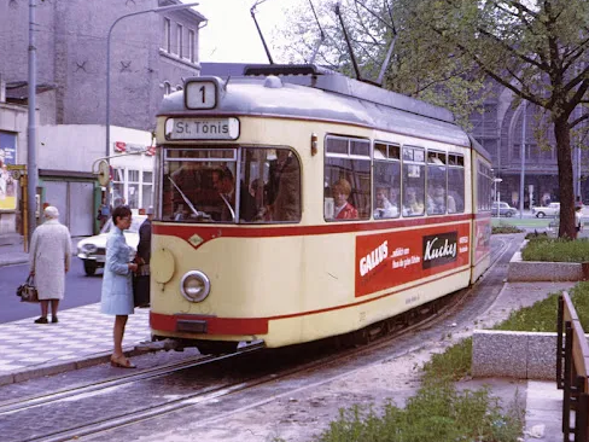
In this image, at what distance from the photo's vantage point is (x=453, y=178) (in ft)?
53.4

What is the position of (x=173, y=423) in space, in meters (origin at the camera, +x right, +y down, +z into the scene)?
(-0.97, 1.61, 8.22)

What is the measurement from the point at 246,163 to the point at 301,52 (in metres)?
28.5

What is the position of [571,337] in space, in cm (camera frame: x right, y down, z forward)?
(189, 80, 700)

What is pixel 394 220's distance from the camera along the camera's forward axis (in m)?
12.8

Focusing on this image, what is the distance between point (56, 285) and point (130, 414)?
238 inches

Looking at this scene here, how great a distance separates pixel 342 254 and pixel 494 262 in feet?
65.4

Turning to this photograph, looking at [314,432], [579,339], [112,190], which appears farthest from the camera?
[112,190]

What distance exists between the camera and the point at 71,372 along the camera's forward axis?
35.7 ft

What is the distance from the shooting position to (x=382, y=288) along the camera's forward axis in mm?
12386

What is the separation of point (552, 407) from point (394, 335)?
5.72m

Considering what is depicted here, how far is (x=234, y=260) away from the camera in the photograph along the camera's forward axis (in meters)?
10.1

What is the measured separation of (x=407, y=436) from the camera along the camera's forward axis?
19.8 feet

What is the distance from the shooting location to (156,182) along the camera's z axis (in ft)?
34.8

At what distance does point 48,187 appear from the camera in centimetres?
3982

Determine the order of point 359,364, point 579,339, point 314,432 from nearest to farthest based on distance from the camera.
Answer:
point 579,339, point 314,432, point 359,364

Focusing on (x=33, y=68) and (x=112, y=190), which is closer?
(x=33, y=68)

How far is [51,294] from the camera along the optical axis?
1423 centimetres

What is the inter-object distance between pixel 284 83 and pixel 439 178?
14.8 ft

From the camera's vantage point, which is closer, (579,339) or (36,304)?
(579,339)

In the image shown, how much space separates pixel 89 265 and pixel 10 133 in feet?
53.0

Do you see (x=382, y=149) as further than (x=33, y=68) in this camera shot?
No

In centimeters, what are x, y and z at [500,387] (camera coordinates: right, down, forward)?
(184, 148, 916)
